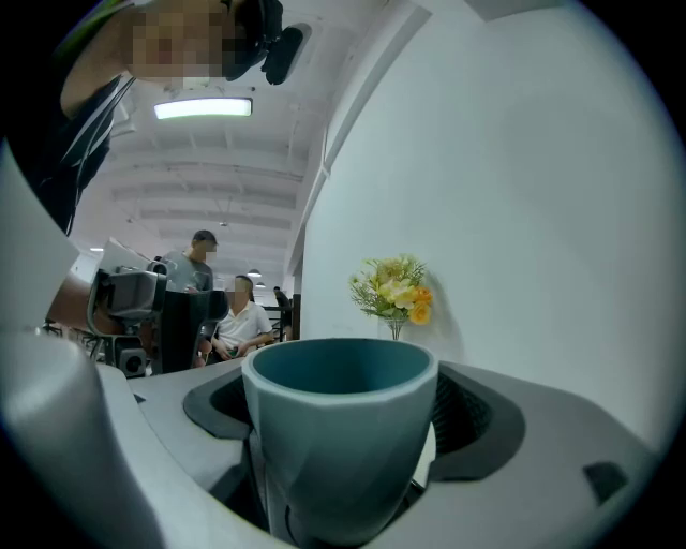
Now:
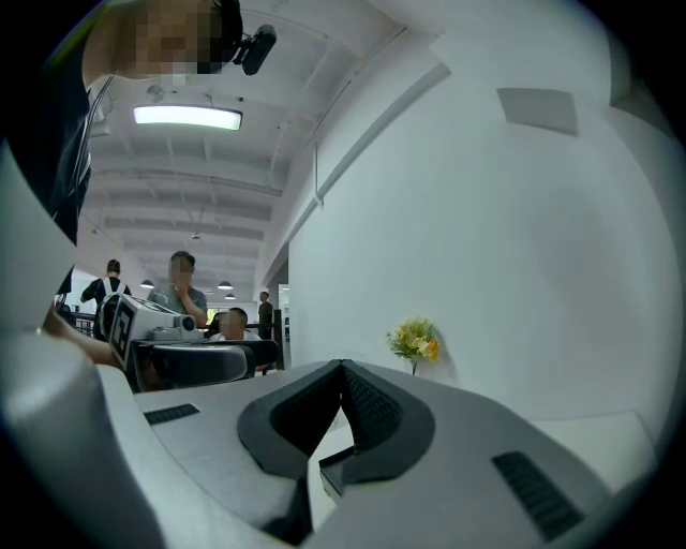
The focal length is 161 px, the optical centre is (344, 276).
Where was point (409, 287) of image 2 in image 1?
[398, 227]
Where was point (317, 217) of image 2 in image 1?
[326, 188]
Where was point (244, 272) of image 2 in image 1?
[274, 262]
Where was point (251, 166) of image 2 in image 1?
[272, 154]
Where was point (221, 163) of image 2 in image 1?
[243, 152]
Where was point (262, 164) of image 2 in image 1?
[282, 151]
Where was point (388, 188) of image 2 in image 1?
[380, 130]
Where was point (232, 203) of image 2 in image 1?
[258, 192]
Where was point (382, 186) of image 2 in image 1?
[375, 131]
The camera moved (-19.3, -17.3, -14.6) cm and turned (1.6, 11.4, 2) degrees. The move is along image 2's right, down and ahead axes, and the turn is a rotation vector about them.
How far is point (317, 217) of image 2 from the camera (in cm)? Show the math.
Match in image 1: (326, 188)
Lens distortion: too large to triangulate
Estimated depth ~ 138.3 cm
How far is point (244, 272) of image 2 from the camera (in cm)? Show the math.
Match in image 1: (274, 262)
Lens distortion: too large to triangulate
Estimated depth ~ 526.0 cm
